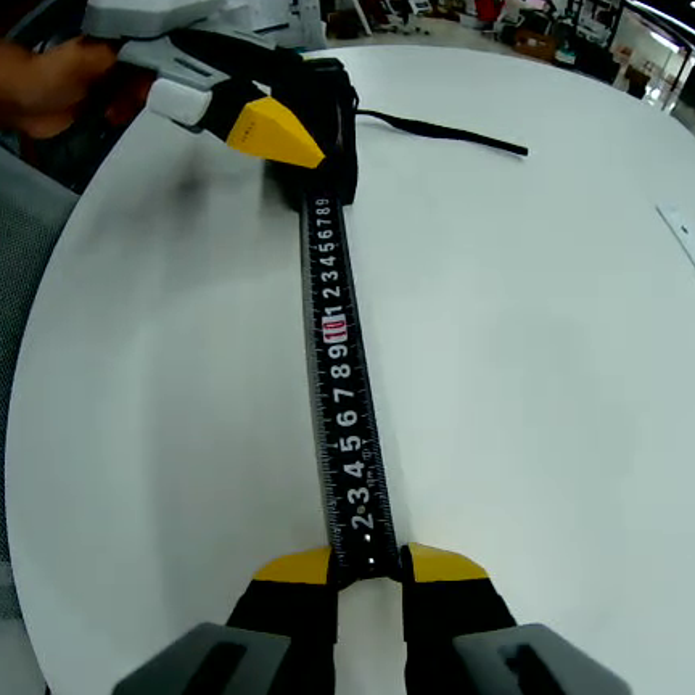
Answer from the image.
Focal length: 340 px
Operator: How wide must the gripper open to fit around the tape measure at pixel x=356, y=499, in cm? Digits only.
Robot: 2
